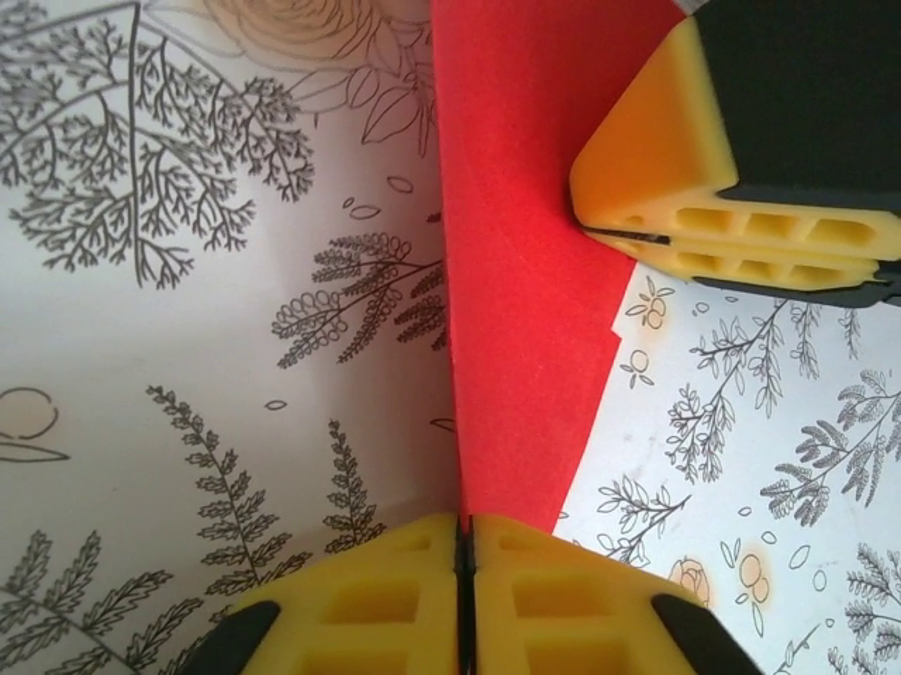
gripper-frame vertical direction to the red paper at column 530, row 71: up
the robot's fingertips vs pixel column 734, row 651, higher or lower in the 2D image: higher
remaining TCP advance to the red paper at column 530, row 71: 7 centimetres
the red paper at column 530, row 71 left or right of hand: right
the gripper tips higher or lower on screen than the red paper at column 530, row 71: lower
